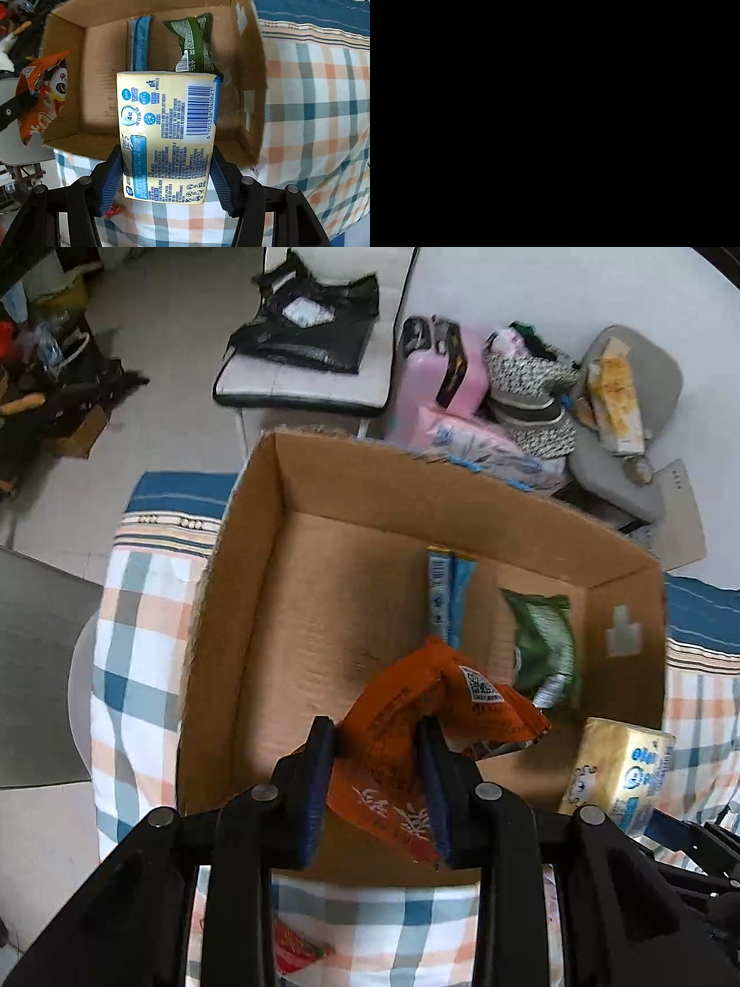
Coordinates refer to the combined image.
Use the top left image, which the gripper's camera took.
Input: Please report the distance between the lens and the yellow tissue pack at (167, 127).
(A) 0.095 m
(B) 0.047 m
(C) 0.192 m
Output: (A)
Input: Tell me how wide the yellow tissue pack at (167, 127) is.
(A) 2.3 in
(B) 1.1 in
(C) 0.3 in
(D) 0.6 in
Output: (A)
